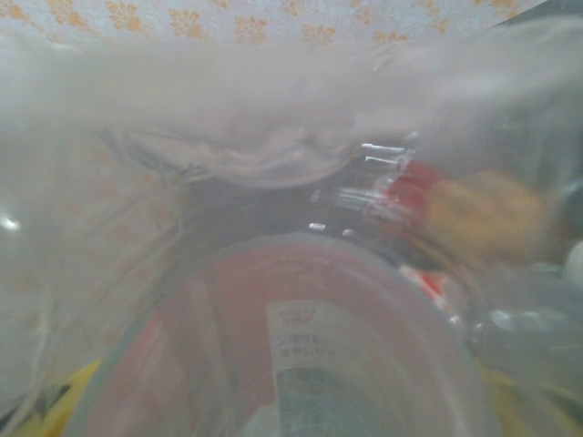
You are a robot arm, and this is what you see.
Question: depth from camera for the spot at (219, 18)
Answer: 0.486 meters

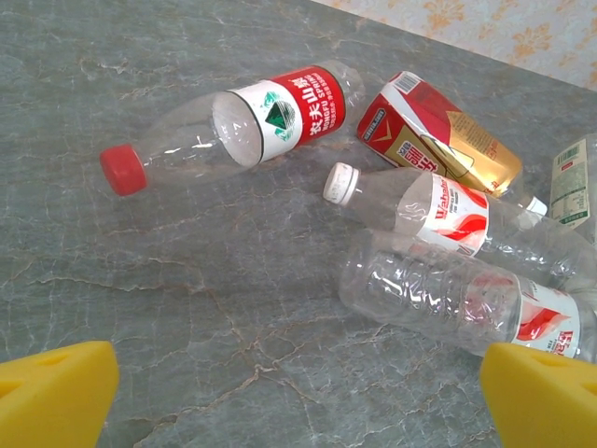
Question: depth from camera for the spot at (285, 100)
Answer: 0.278 meters

